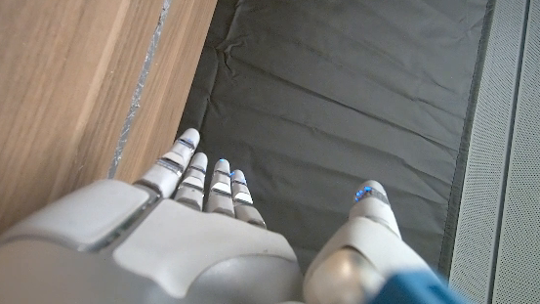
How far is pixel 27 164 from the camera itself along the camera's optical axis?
133mm

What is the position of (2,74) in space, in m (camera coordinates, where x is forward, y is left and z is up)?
(0.106, 0.137, 0.037)

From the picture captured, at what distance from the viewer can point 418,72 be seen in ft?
2.273

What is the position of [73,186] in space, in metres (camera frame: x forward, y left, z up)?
(0.185, 0.176, -0.028)

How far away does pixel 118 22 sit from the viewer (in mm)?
190

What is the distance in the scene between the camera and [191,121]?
52.3cm

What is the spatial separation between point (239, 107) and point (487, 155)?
1.524m

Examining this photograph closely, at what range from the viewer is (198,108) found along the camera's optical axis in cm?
53.0

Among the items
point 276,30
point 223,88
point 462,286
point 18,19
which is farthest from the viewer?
point 462,286

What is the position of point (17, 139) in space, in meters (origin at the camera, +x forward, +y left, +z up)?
(0.122, 0.150, 0.007)

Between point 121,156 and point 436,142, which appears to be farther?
point 436,142

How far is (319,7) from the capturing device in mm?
633

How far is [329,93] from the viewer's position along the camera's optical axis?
2.022 feet

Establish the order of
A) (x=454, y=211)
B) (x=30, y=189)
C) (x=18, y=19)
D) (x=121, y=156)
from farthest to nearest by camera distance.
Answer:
1. (x=454, y=211)
2. (x=121, y=156)
3. (x=30, y=189)
4. (x=18, y=19)

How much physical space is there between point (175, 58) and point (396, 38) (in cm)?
64.5

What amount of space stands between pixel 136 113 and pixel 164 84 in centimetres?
9.3

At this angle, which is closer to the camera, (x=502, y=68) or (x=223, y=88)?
(x=223, y=88)

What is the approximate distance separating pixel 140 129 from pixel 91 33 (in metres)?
0.151

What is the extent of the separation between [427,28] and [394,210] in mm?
525

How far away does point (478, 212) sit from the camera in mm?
1268

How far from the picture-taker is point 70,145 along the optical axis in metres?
0.168

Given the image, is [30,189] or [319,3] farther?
[319,3]

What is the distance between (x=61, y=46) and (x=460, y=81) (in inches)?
37.35
